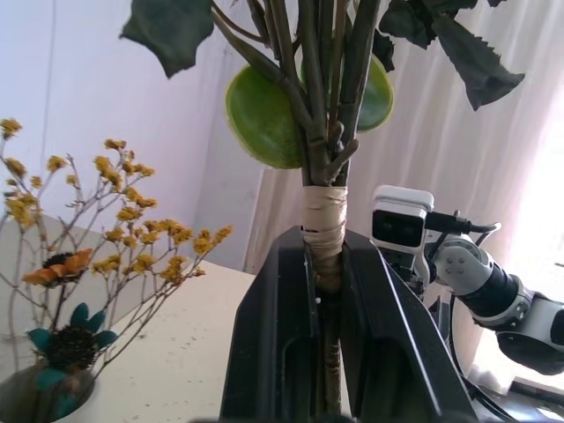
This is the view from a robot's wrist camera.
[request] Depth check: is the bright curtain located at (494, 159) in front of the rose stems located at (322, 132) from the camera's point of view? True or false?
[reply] False
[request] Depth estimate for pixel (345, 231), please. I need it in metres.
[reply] 0.088 m
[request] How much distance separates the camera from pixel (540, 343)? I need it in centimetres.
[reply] 32.9 cm
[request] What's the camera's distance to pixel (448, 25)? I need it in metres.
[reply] 0.100 m
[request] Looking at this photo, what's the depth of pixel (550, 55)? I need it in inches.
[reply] 39.3 in
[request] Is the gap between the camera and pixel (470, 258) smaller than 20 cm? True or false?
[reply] False
